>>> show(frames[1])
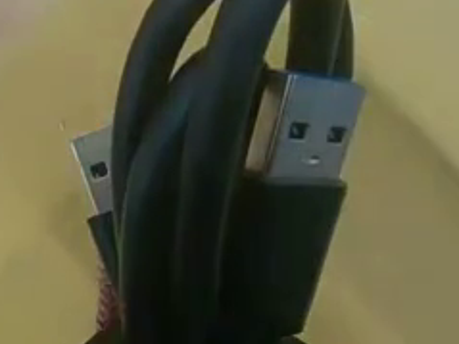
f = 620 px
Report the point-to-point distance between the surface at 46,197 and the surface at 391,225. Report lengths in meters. 0.085 meters
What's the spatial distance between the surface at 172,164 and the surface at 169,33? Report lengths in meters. 0.017 meters
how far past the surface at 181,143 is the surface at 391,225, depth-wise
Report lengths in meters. 0.077 meters
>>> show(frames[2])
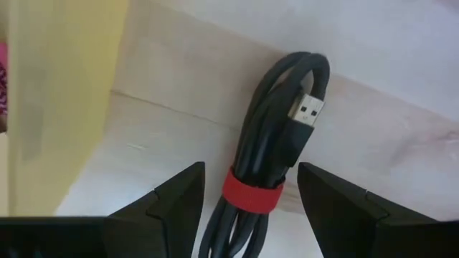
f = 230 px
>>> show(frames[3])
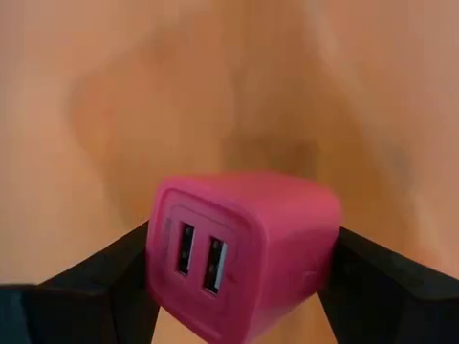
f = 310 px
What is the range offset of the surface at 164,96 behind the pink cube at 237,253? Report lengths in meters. 0.057 meters
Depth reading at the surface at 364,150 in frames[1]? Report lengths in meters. 0.155 meters
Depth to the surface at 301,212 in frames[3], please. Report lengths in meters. 0.078 meters
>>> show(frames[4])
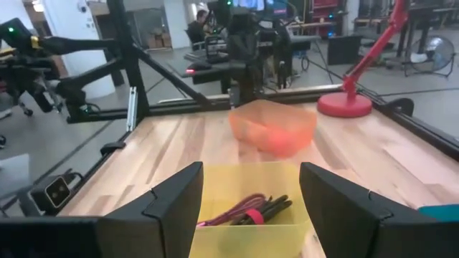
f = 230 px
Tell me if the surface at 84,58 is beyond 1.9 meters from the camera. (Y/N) Y
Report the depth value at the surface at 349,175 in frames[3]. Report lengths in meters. 0.131 meters
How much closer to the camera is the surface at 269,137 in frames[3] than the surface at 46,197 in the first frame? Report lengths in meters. 0.027 meters
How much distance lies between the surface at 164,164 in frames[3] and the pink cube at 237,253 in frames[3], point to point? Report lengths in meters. 0.070 meters
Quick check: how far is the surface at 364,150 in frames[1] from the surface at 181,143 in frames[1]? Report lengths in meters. 0.087 meters
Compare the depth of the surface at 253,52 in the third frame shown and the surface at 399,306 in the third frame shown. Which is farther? the surface at 253,52 in the third frame shown
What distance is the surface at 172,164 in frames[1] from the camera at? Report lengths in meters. 0.076 meters
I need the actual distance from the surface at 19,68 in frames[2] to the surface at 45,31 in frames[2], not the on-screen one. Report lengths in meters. 0.020 meters
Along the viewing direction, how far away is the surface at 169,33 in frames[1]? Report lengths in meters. 0.081 meters
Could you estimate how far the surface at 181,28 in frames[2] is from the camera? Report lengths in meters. 0.107 meters
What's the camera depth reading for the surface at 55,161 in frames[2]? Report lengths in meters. 0.119 meters
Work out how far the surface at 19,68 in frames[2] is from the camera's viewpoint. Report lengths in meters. 0.101 meters
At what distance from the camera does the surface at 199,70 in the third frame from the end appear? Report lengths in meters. 0.115 meters
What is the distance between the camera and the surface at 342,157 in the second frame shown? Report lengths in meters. 0.141 meters
